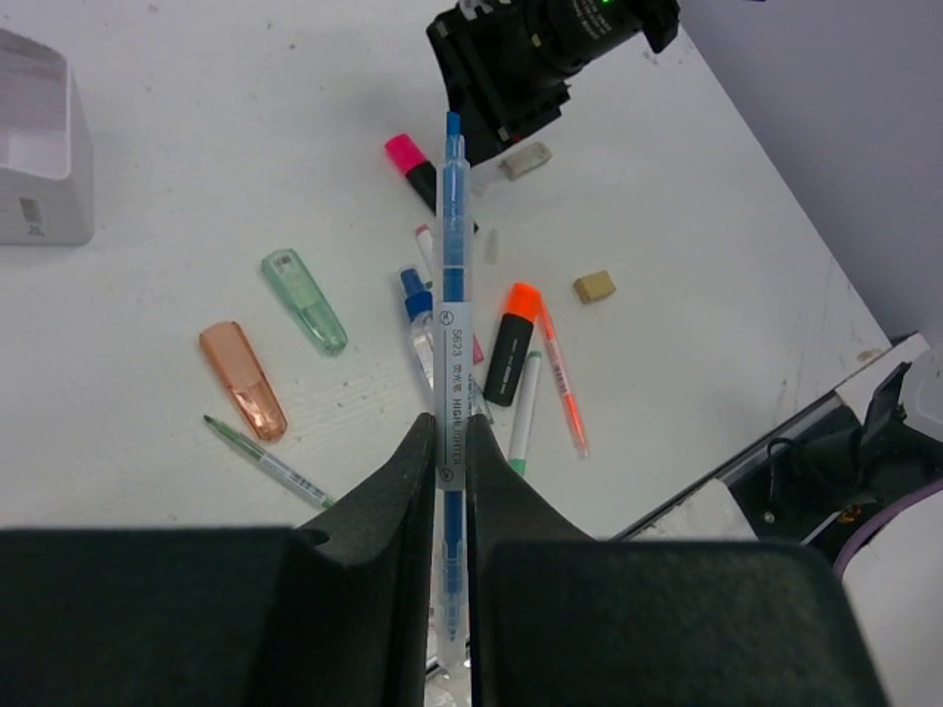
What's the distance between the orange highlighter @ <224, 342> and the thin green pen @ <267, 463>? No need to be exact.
Just about 8 centimeters.
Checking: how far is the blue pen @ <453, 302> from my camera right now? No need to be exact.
Maybe 14 centimeters.
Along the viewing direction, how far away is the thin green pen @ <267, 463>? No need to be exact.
I'd say 36 centimeters.
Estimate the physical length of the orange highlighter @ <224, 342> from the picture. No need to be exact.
9 centimeters, roughly.
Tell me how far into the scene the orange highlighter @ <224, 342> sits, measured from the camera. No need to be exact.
The orange highlighter @ <224, 342> sits about 37 centimeters away.
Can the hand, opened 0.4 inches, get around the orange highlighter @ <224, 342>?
No
